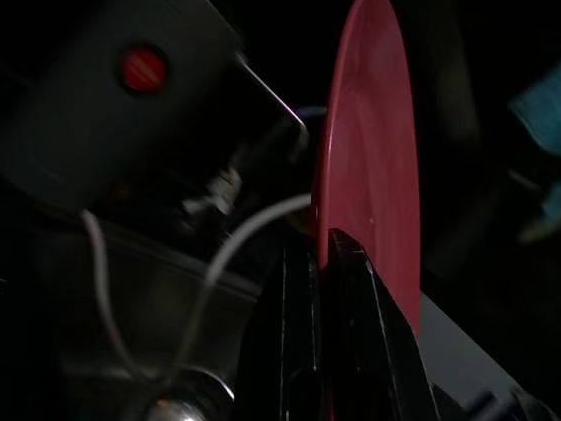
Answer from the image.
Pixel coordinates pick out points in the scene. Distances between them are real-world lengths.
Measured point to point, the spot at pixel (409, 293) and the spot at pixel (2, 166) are 33.6 cm apart.
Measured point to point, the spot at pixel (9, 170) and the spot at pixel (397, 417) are 38.2 cm apart.
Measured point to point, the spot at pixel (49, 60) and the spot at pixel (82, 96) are 4.2 cm apart.
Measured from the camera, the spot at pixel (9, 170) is 34.7 cm away.
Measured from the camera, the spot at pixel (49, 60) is 34.1 cm away.
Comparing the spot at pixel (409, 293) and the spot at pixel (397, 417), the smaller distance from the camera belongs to the spot at pixel (397, 417).
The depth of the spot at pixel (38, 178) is 35.9 cm.
